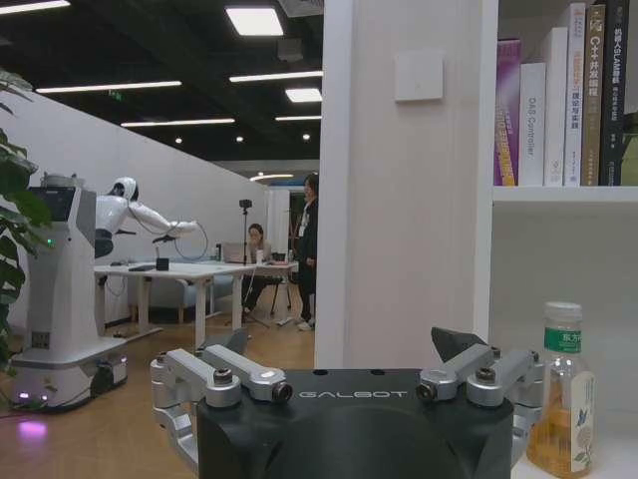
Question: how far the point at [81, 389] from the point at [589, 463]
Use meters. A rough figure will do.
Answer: 2.5

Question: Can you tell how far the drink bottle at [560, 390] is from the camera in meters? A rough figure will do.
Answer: 0.5

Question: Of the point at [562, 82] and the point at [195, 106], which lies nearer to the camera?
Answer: point at [562, 82]

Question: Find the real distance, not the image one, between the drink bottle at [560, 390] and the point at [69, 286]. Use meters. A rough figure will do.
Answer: 2.4

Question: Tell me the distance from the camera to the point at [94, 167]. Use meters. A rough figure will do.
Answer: 3.9

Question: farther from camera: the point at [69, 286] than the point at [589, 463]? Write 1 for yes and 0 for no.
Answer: 1

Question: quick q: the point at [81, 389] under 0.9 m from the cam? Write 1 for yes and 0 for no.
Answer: 0

